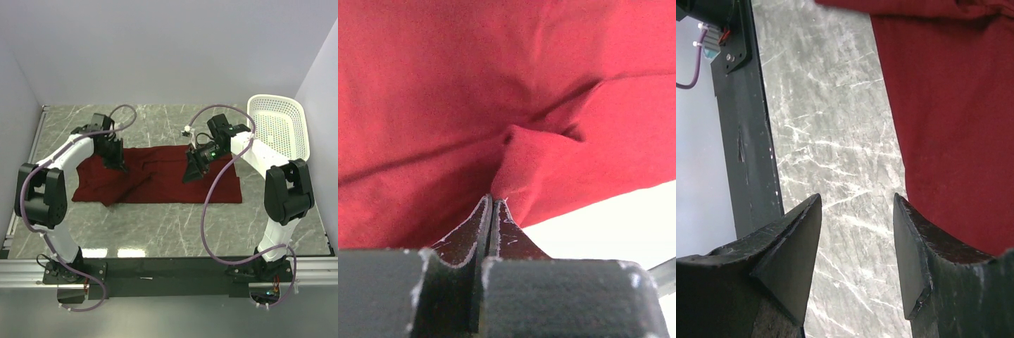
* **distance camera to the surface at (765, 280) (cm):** 7.2
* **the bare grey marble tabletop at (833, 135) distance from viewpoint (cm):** 33.0
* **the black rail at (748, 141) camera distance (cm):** 43.5
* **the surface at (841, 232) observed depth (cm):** 32.2
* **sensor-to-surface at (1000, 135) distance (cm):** 21.0
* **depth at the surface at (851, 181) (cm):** 31.2
